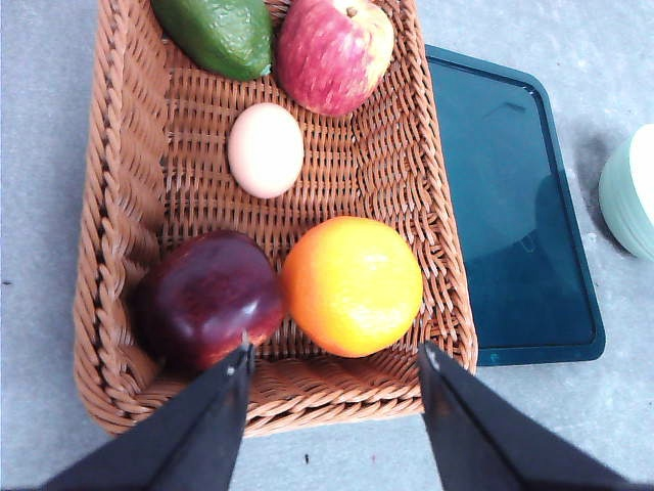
The camera sees the surface at column 112, row 405 at a depth of 18 cm.
The camera sees the dark purple-red round fruit located at column 208, row 297 at a depth of 20 cm.
The camera sees the bright orange round fruit located at column 353, row 284 at a depth of 23 cm.
